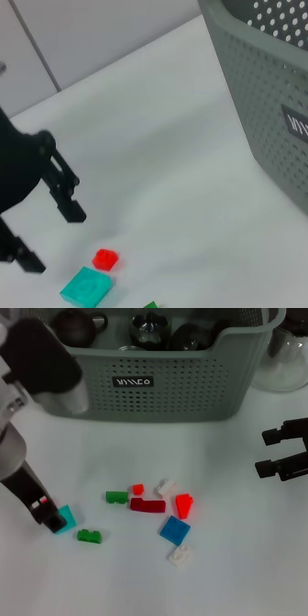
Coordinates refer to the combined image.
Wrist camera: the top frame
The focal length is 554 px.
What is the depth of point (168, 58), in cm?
74.5
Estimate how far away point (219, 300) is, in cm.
38.6
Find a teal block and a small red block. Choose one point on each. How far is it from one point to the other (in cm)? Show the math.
Teal block: pixel (86, 289), depth ≈ 43.5 cm
Small red block: pixel (105, 258), depth ≈ 45.5 cm
Gap across the image ≈ 2.6 cm
Depth gap = 45.5 - 43.5 = 2.0 cm
Straight-line distance = √(gap across the image² + depth gap²) = √(2.6² + 2.0²) = 3.3 cm
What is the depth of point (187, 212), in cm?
47.5
